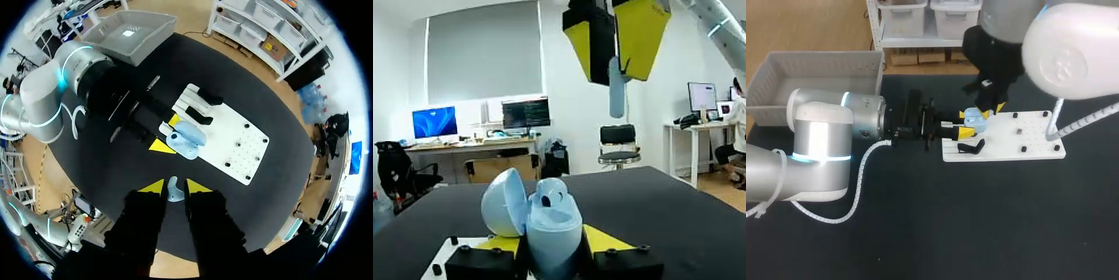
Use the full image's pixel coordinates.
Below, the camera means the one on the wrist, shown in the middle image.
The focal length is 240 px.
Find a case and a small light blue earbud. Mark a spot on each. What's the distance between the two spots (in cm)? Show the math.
Case: pixel (553, 227), depth ≈ 8.8 cm
Small light blue earbud: pixel (618, 92), depth ≈ 11.4 cm
Difference in the image plane ≈ 6.5 cm
Depth difference = 11.4 - 8.8 = 2.6 cm
Total distance = sqrt(difference in the image plane^2 + depth difference^2) = sqrt(6.5^2 + 2.6^2) = 7.0 cm
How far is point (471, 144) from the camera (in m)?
2.262
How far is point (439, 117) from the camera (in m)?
2.627
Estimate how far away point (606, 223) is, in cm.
37.4
